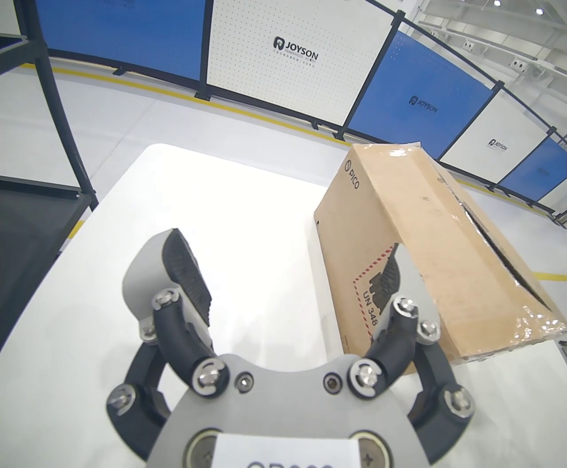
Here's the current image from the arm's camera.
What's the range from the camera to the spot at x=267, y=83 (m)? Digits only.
1.97

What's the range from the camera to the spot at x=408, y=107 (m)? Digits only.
2.26

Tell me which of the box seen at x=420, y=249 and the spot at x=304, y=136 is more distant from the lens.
spot at x=304, y=136

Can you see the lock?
nope

